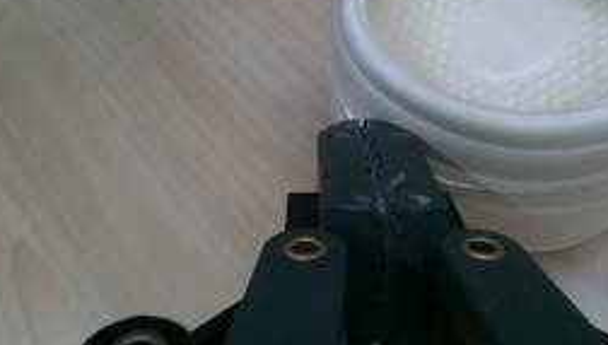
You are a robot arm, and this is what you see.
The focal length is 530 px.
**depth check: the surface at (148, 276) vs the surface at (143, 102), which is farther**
the surface at (143, 102)

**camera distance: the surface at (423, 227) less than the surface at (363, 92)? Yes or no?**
yes

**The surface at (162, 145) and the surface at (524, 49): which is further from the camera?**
the surface at (162, 145)

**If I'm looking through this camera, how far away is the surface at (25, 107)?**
approximately 20.2 centimetres

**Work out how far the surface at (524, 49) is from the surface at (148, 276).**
approximately 12.2 centimetres

